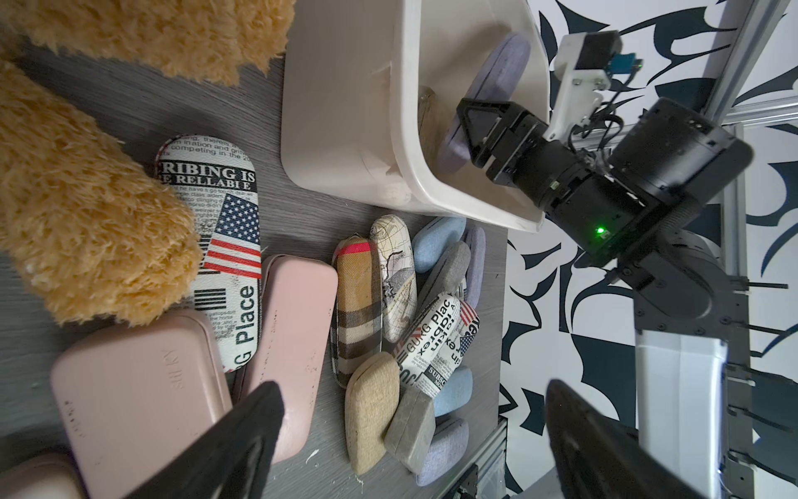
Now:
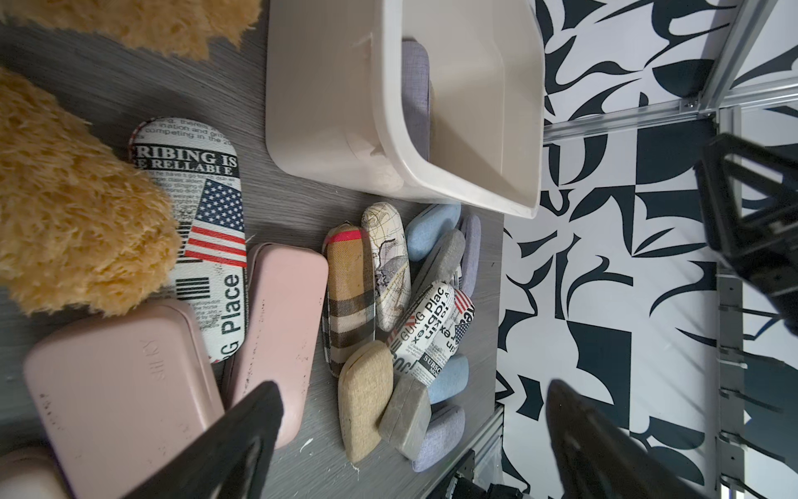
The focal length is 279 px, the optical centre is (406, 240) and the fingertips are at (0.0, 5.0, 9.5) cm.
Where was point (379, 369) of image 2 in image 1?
[386, 380]
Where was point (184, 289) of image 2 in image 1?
[202, 300]
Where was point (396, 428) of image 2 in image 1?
[402, 440]
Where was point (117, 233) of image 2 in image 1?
[146, 246]
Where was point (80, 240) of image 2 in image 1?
[113, 254]
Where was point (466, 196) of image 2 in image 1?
[473, 213]
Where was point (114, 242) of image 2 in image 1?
[143, 255]
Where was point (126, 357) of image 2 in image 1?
[147, 367]
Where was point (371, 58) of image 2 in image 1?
[390, 85]
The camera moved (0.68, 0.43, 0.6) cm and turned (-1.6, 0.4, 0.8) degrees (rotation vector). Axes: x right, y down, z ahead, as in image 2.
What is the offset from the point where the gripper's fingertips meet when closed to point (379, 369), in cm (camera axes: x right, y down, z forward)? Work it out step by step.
Match in image 1: (386, 380)
Lens distortion: small
Without the rotation = (386, 380) rotated by (1.6, -0.4, -0.8) degrees = (386, 371)
Parallax in x = 386 − 379 = 7 px, too small to triangulate
Depth ≈ 28.5 cm
Right of the camera ≈ -2.8 cm
Down from the camera ≈ 12.4 cm
Offset = (right, down, depth) − fingertips = (-2.8, 12.4, 28.5) − (0.0, 5.0, 9.5) = (-2.8, 7.4, 19.0) cm
Between the fingers? no
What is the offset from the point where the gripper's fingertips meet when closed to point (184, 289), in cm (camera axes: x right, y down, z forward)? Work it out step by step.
Match in image 1: (202, 300)
Lens distortion: small
Without the rotation = (202, 300) rotated by (1.6, -0.4, -0.8) degrees = (201, 295)
Parallax in x = 201 − 184 = 17 px
Pixels from centre = 201 − 406 = -205 px
Depth = (focal length × move right − pixels from centre × move ahead) / parallax = (279 × 0.68 − (-205) × 0.6) / 17 = (189.72 − (-123)) / 17 = 312.72 / 17 = 18.4 cm
Right of the camera = (x − centre x) × depth / focal length = (184 − 406) × 18.4 / 279 = -14.6 cm
Down from the camera = (y − centre y) × depth / focal length = (289 − 240) × 18.4 / 279 = 3.2 cm
Offset = (right, down, depth) − fingertips = (-14.6, 3.2, 18.4) − (0.0, 5.0, 9.5) = (-14.6, -1.8, 8.9) cm
Between the fingers? no
